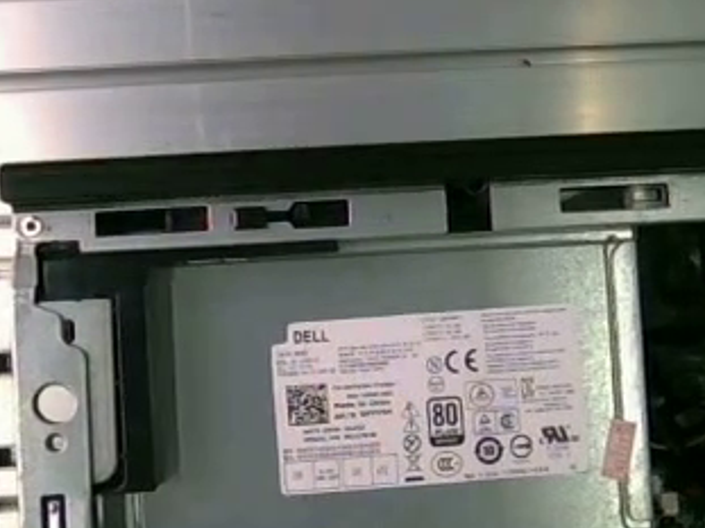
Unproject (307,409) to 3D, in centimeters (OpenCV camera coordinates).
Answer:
(-1.1, 3.6, 22.1)

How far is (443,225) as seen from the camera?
0.217m

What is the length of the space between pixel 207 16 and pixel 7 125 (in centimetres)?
9.7

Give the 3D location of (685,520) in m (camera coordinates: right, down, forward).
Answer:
(0.137, 0.106, 0.373)

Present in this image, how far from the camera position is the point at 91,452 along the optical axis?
0.203 meters

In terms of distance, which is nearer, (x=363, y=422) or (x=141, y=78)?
(x=363, y=422)

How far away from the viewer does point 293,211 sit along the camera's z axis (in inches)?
8.42

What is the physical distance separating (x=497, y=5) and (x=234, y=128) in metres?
0.126

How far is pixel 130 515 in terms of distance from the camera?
215 mm

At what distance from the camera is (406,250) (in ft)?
0.735

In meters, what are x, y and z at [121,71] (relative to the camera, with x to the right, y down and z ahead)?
(-0.099, -0.082, 0.380)

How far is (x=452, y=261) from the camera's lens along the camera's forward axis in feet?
0.741

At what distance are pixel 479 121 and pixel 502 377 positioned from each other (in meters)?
0.190

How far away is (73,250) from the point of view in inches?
8.20

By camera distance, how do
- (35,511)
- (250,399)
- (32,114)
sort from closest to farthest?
1. (35,511)
2. (250,399)
3. (32,114)

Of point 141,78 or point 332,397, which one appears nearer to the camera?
point 332,397

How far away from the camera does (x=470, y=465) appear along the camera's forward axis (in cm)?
22.3

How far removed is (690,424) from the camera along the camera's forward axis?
1.197 ft

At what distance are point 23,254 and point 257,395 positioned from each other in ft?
0.214

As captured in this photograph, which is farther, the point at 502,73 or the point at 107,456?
the point at 502,73

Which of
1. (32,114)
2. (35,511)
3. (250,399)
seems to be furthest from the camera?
(32,114)

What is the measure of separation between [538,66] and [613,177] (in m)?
0.187

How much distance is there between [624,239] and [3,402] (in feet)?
0.862
